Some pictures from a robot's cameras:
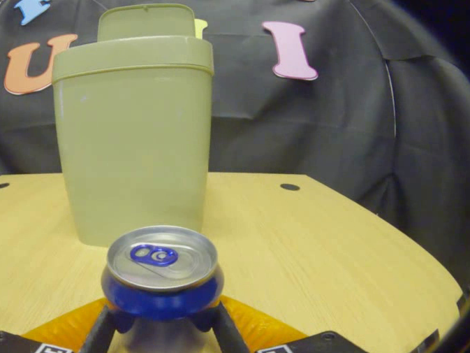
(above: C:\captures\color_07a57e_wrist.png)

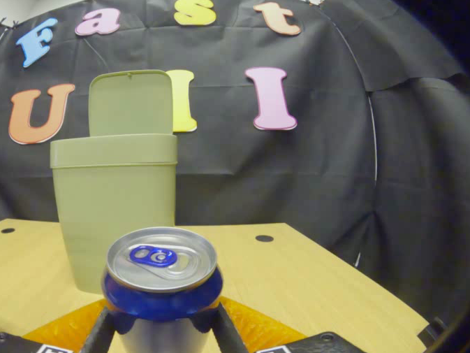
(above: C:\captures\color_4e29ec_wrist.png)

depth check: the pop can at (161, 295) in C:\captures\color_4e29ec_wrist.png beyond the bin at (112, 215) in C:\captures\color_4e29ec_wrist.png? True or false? false
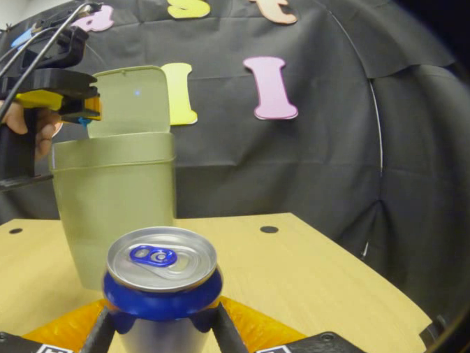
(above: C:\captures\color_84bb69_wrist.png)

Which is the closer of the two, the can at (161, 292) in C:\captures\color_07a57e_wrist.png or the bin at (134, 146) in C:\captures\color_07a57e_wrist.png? The can is closer to the camera.
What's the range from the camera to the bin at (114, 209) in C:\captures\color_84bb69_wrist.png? About 290mm.
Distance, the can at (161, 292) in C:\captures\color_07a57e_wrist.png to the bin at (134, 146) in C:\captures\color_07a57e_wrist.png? About 196mm, straight-line.
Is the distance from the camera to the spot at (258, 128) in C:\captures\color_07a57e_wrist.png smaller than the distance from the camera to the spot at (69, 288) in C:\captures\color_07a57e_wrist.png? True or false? false
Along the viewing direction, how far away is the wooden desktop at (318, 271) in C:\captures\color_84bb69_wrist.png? I'd say 423mm.
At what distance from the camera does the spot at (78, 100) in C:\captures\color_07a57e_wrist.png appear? The spot at (78, 100) in C:\captures\color_07a57e_wrist.png sits about 194mm away.
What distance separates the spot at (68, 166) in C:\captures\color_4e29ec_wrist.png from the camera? Approximately 256mm.
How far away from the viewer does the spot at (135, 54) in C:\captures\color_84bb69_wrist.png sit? Close to 745mm.
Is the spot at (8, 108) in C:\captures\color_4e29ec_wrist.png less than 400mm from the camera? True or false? false
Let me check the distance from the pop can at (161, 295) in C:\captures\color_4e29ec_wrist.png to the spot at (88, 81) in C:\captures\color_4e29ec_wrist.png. Roughly 984mm in a straight line.
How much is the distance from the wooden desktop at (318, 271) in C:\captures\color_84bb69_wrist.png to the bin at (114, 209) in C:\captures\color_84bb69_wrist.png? I'd say 430mm.
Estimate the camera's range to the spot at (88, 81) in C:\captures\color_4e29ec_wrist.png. Looks like 708mm.
